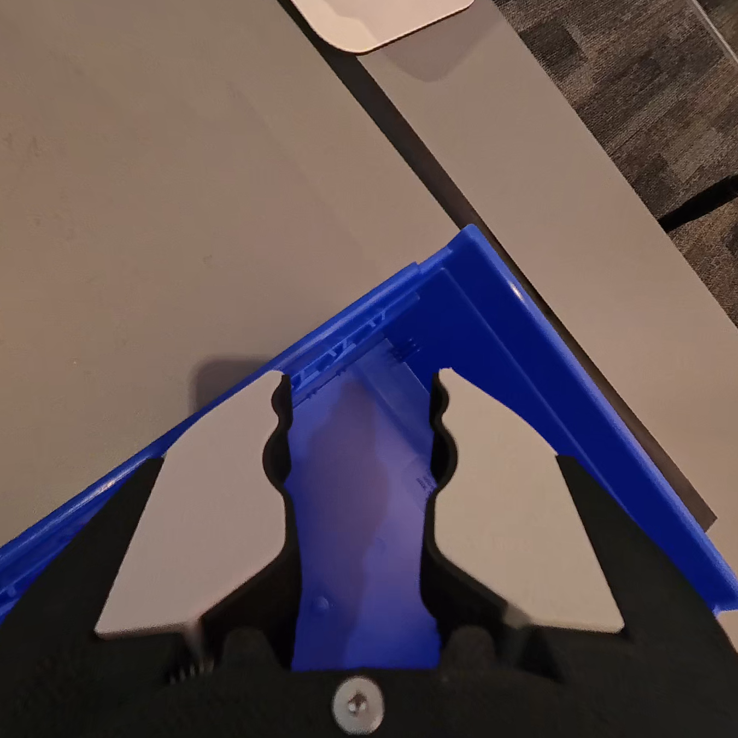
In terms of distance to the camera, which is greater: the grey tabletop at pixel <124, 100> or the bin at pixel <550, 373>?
grey tabletop

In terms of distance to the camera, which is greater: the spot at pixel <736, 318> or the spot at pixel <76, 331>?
spot at pixel <736, 318>

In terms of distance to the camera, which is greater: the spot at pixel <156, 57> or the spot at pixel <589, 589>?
spot at pixel <156, 57>

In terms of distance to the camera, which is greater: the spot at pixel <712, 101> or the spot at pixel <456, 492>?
spot at pixel <712, 101>

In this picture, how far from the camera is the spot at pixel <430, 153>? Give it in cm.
33.0

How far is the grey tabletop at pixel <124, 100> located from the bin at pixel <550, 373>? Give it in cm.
27.8

